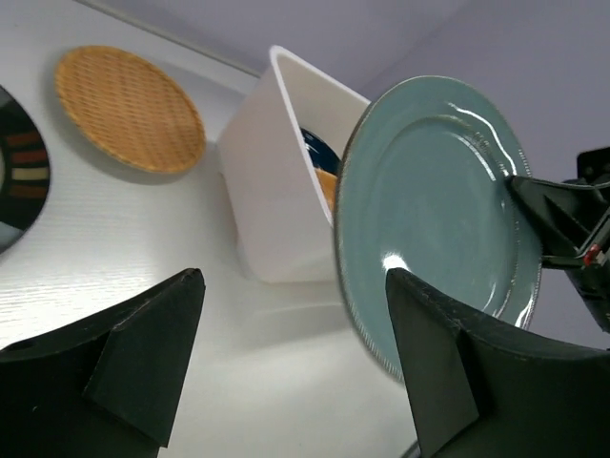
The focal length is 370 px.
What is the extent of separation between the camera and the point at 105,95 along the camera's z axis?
42.7 centimetres

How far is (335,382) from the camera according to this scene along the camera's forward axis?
1.647 ft

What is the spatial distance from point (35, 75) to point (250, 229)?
277mm

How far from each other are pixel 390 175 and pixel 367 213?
0.034 m

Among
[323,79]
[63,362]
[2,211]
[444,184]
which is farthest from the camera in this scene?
[323,79]

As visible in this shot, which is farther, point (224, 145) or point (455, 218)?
point (224, 145)

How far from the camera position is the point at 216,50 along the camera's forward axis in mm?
651

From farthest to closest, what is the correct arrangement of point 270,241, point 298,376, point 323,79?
point 323,79 → point 298,376 → point 270,241

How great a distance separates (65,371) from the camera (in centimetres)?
6.6

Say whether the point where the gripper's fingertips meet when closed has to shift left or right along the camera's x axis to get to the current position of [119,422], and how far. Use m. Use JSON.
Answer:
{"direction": "left", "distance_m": 0.037}

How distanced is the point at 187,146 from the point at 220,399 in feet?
1.003

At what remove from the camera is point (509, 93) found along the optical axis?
2.361 feet

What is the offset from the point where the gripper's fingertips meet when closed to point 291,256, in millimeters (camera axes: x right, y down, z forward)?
(-12, 8, 260)

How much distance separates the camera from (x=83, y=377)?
2.81 inches

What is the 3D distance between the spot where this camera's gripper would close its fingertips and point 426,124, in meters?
0.165

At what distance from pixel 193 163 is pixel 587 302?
0.456 m

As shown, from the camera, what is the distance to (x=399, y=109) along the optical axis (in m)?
0.234

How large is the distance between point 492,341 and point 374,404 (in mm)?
521

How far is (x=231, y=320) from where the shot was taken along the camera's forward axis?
1.400 ft

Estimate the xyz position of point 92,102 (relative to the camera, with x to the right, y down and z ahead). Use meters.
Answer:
(-0.238, -0.146, 0.409)

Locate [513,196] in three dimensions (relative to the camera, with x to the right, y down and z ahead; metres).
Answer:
(0.170, -0.031, 0.305)

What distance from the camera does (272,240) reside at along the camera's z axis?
1.400 feet

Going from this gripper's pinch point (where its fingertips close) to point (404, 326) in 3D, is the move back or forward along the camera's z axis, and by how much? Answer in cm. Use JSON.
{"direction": "back", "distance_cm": 2.5}

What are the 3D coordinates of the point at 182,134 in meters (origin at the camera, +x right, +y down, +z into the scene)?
(-0.163, -0.130, 0.484)

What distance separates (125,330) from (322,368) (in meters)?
0.443

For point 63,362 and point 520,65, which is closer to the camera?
point 63,362
